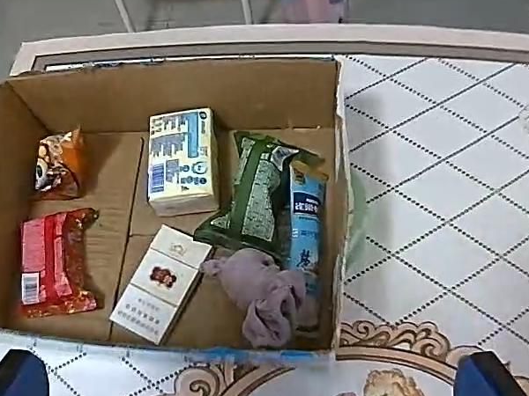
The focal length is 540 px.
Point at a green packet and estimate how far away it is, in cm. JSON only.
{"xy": [253, 189], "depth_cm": 47.9}
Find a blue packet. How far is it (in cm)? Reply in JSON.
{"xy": [305, 230], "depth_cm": 47.5}
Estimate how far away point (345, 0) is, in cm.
102.3
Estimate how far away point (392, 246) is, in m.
0.499
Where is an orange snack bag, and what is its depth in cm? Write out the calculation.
Pixel: (59, 160)
Opposite edges: (60, 133), (60, 198)
Apparent size = 198 - 133 = 65 px
True size ≈ 6.6 cm
Depth = focal length · true size / apparent size = 540 · 6.6 / 65 = 54.8 cm
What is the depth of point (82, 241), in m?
0.534
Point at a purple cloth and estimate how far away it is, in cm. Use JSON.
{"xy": [267, 297], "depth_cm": 42.1}
